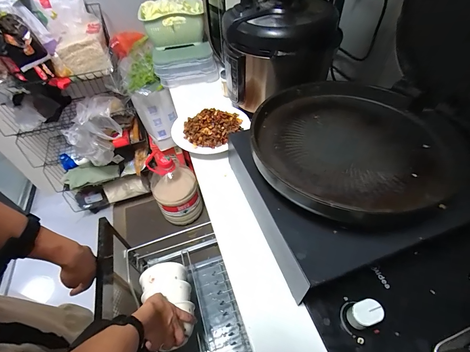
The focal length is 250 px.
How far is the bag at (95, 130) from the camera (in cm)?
106.6
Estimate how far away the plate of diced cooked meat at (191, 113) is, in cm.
65.5
